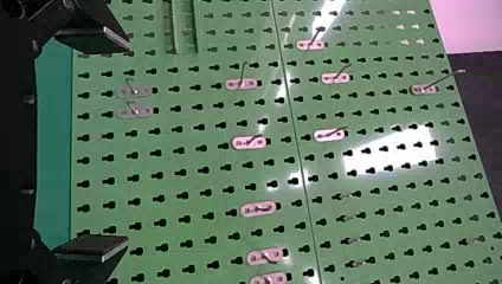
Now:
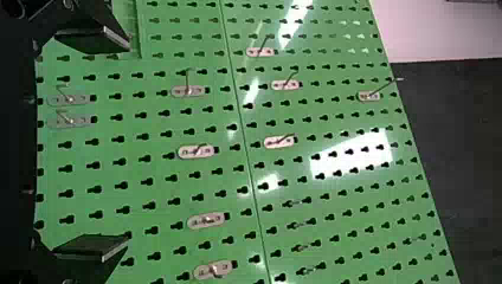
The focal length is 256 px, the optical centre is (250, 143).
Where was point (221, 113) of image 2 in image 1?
[273, 105]
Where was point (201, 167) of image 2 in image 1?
[254, 158]
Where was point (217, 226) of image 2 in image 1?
[268, 215]
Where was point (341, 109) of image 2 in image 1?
[393, 103]
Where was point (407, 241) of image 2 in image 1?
[464, 242]
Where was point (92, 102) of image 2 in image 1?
[154, 94]
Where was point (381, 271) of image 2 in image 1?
[434, 270]
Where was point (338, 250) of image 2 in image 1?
[388, 245]
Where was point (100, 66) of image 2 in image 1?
[160, 61]
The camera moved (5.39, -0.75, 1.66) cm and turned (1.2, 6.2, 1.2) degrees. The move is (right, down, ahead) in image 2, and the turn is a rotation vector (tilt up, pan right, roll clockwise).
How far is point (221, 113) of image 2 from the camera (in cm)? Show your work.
Match in image 1: (273, 105)
Lens distortion: small
With the camera's turn undone = (273, 105) rotated by (-1.2, -6.2, -1.2) degrees = (244, 110)
Shift in x = 244 - 221 = 23 px
Pixels from centre = 244 - 250 = -6 px
Depth = (focal length * move right - pixels from centre * move ahead) / shift = (256 * 5.39 - (-6) * 1.66) / 23 = (1379.84 - (-9.96)) / 23 = 1389.8 / 23 = 60.4 cm
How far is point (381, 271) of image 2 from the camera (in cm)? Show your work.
Match in image 1: (434, 270)
Lens distortion: small
With the camera's turn undone = (434, 270) rotated by (-1.2, -6.2, -1.2) degrees = (399, 264)
Shift in x = 399 - 381 = 18 px
Pixels from centre = 399 - 250 = 149 px
Depth = (focal length * move right - pixels from centre * move ahead) / shift = (256 * 5.39 - 149 * 1.66) / 18 = (1379.84 - 247.34) / 18 = 1132.5 / 18 = 62.9 cm
